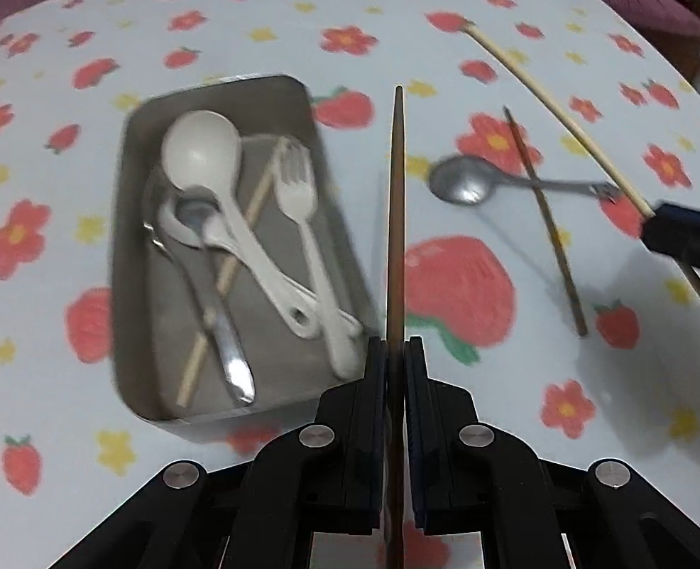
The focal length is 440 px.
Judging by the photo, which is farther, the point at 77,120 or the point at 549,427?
the point at 77,120

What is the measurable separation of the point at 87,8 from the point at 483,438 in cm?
64.9

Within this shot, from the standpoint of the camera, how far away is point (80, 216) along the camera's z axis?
27.0cm

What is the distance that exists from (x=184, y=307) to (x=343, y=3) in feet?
1.241

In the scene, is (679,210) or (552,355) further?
(552,355)

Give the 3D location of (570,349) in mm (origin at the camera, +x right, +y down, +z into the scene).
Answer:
(132, 42, 240)

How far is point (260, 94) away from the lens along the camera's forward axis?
27.2cm

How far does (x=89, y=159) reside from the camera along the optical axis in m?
0.295

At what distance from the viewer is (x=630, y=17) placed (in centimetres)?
72.9

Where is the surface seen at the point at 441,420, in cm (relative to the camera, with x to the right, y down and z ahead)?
(1.9, 2.9, 8.8)

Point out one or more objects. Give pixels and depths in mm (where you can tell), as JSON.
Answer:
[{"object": "metal tray", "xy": [135, 157], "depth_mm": 250}, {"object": "light bamboo chopstick", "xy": [544, 94]}, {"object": "metal spoon", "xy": [468, 182], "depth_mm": 289}, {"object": "white fork", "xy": [306, 214], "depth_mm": 272}, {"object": "dark brown chopstick", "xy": [397, 214]}]

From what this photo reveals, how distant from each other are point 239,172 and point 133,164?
0.075 m

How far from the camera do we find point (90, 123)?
0.314 meters

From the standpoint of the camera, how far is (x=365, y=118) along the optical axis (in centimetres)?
32.2

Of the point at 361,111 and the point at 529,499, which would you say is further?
the point at 361,111

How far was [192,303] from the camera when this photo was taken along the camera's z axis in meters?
0.243

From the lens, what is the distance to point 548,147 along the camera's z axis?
31.9 cm

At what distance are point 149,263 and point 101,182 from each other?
0.095 metres
